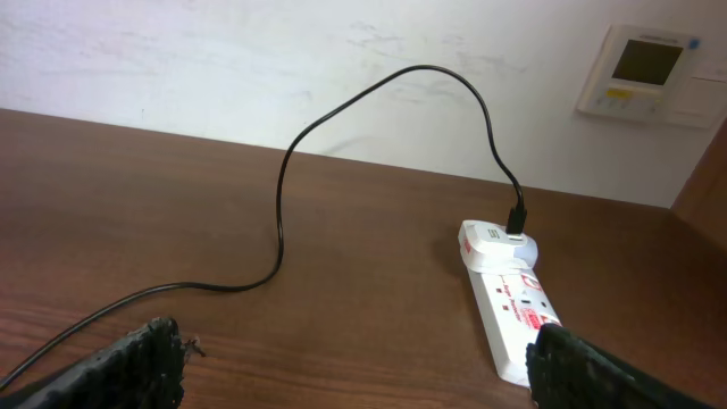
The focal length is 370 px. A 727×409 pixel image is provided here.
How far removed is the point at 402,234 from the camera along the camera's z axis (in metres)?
0.451

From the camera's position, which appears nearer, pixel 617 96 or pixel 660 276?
pixel 660 276

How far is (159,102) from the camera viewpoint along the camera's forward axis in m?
0.586

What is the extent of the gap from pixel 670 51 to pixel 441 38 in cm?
32.2

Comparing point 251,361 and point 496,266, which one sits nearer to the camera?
point 251,361

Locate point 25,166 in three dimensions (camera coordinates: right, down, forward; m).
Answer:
(-0.419, -0.046, 0.458)

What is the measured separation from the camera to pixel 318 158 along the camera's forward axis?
0.608 meters

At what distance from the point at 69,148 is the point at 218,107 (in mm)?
211

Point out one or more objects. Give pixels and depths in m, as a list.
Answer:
- strip (511, 295): 0.337 m
- mounted control panel (642, 74): 0.530 m

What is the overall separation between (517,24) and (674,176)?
0.390 meters

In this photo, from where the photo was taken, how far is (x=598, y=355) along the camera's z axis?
0.238 feet

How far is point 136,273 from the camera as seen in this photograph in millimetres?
330

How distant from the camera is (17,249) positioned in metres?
0.334

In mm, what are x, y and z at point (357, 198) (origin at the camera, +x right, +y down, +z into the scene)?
(-4, -7, 512)

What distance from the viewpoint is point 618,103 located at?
55.2 centimetres

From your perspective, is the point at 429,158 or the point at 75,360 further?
the point at 429,158

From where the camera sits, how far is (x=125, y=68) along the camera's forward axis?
0.560 meters

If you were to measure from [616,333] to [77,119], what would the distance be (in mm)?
804
